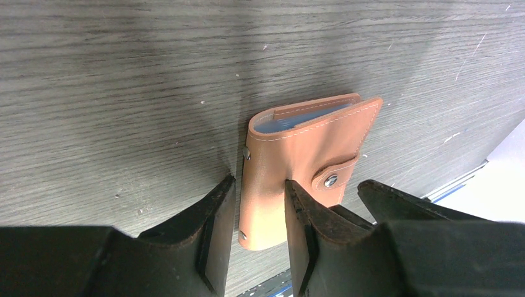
### Are you pointing at the card holder at (305, 138) closely enough that the miss is under 0.03 m?
no

### Estimate the camera's range to the card holder at (305, 138).
approximately 0.125 m

